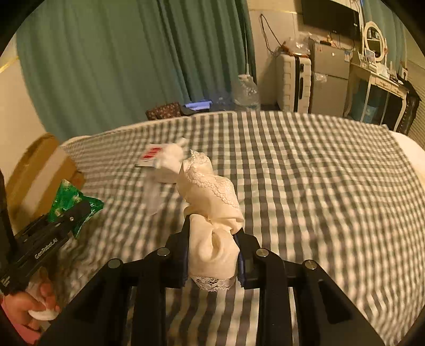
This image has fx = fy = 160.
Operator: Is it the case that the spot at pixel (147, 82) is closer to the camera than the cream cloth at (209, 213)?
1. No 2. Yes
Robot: 1. No
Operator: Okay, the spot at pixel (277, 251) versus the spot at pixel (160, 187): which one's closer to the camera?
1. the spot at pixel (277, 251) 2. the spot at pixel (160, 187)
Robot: 1. the spot at pixel (277, 251)
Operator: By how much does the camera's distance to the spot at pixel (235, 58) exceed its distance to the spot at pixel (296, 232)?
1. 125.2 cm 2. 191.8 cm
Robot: 1. 125.2 cm
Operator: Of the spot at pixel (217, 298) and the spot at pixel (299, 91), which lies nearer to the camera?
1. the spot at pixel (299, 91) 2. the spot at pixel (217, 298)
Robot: 2. the spot at pixel (217, 298)
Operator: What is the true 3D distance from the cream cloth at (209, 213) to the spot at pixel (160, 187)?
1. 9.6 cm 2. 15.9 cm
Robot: 2. 15.9 cm
